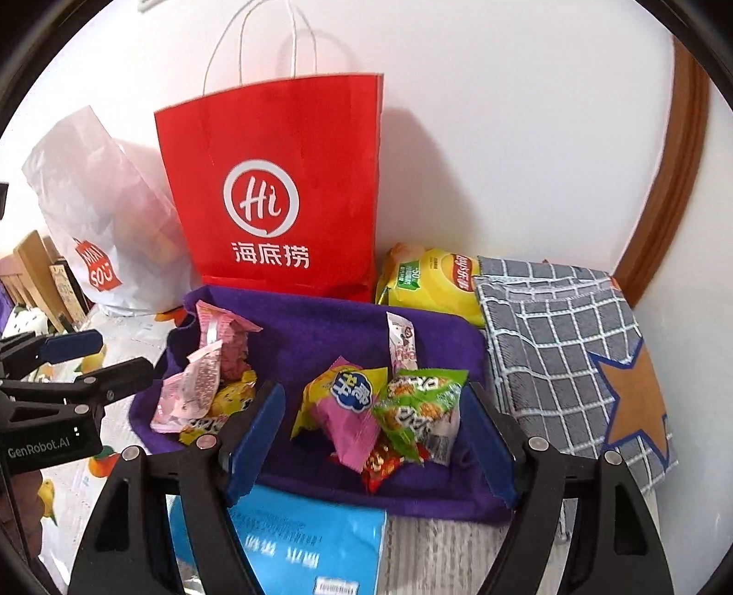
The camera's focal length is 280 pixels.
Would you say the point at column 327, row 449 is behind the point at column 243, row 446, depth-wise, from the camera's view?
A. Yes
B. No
A
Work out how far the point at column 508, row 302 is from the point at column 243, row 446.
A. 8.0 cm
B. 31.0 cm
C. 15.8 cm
B
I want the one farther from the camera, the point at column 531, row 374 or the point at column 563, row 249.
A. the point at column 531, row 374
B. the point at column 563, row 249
B
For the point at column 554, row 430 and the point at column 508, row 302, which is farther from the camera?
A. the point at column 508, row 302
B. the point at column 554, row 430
A
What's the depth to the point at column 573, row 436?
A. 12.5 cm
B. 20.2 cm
B
